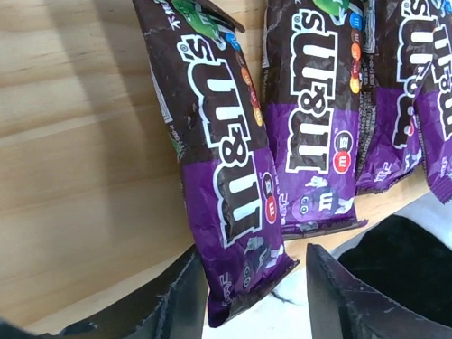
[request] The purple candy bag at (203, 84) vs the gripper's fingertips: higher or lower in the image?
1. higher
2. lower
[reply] 1.
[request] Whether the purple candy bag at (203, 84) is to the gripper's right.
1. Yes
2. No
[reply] 2.
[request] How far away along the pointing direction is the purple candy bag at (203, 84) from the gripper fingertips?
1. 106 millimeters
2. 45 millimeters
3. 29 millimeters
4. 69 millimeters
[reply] 3.
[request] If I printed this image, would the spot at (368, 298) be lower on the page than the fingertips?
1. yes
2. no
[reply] 1.
